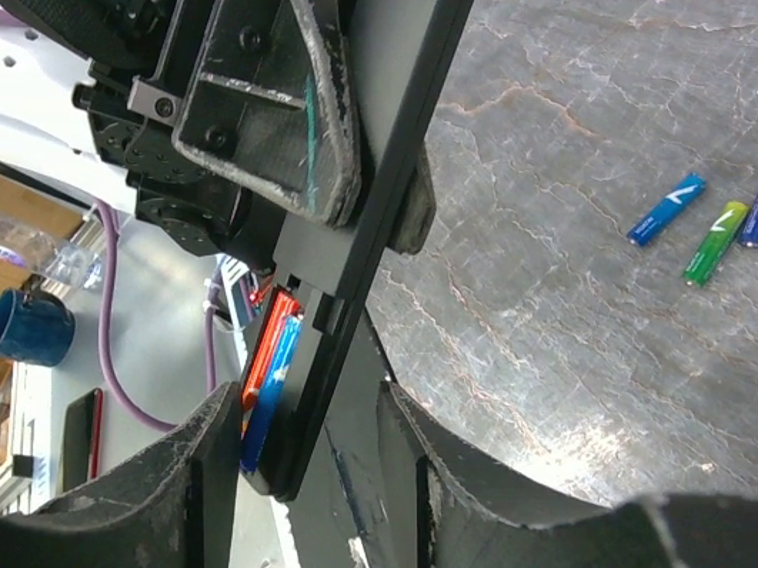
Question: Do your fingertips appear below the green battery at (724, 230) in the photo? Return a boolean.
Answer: true

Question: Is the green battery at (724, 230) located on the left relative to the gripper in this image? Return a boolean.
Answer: false

